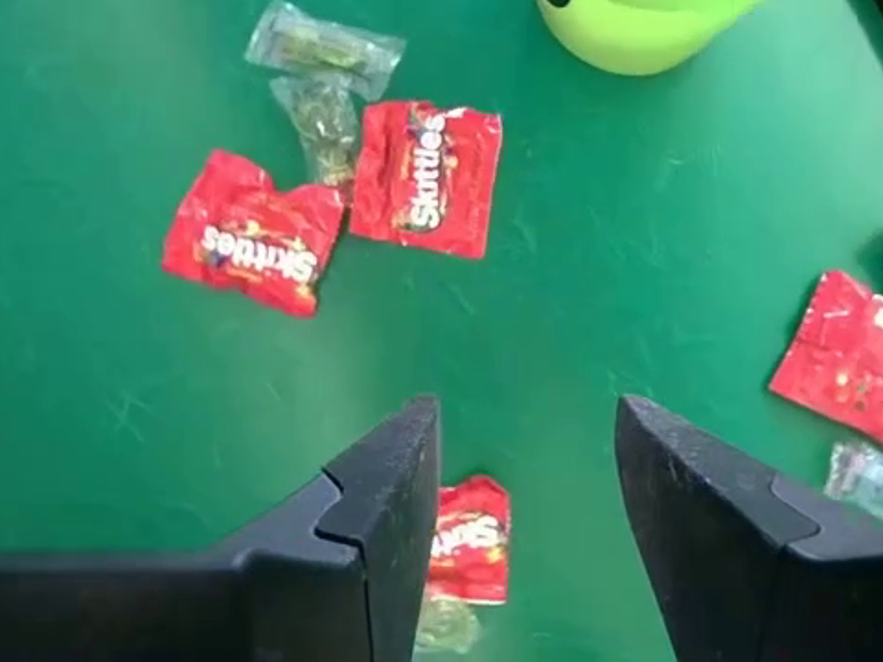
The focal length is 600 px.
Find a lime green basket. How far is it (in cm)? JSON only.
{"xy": [633, 37], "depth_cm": 29.2}
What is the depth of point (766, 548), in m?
0.061
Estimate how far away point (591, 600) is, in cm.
31.5
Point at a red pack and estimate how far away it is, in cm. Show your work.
Pixel: (425, 171)
Opposite edges: (415, 246), (436, 109)
Size in the image = sqrt((436 - 415)**2 + (246 - 109)**2) = 139 px
True size ~ 7.2 cm
Depth = focal length * true size / size in the image = 600 * 7.2 / 139 = 31.1 cm
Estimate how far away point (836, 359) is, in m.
0.329
